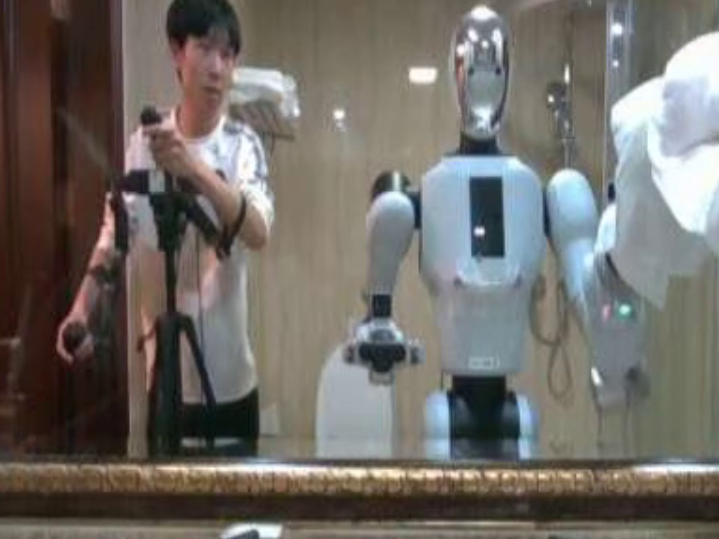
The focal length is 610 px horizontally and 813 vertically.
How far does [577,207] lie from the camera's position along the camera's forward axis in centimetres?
70.4

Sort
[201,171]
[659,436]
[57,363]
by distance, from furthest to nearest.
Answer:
[659,436] → [57,363] → [201,171]

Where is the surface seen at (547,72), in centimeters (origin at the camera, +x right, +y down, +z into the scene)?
(94.0, -73.4, 309.1)

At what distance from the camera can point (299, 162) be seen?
320.9 cm

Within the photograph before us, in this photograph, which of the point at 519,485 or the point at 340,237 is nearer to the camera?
the point at 519,485

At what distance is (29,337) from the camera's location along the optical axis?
1986 mm

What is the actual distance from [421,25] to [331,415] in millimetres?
1583

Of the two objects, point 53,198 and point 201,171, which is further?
point 53,198

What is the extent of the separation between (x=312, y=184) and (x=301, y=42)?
545mm

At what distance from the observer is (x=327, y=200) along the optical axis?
320.7cm

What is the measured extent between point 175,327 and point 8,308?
27.45 inches

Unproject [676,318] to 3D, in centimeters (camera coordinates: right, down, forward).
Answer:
(126.7, 14.8, 237.9)

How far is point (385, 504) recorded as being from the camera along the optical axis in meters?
0.630

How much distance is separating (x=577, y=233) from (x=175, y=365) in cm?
127.6

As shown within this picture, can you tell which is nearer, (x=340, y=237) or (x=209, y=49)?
(x=209, y=49)

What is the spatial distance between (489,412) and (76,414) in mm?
1789

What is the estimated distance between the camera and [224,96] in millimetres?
1802

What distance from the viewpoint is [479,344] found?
1.952 feet

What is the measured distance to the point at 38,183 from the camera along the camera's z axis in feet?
6.571

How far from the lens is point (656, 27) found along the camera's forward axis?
7.953 ft

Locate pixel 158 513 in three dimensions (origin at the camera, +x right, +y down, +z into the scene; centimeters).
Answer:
(-21.7, 19.7, 63.9)

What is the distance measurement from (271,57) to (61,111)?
1.356 meters

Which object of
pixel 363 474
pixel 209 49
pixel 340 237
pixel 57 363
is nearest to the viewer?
pixel 363 474
